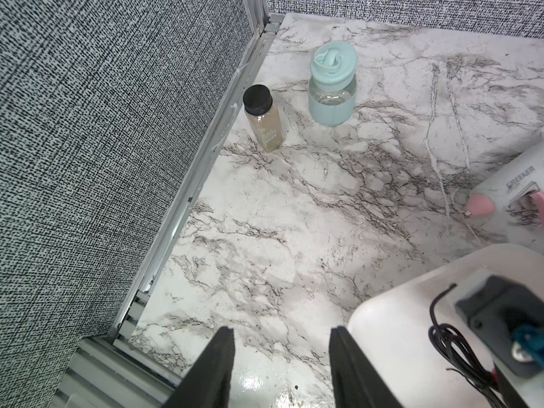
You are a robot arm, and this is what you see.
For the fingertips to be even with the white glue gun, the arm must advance 22.5 centimeters.
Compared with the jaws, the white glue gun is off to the right.
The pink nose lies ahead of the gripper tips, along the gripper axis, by 21.8 centimeters.
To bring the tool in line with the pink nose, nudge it right.
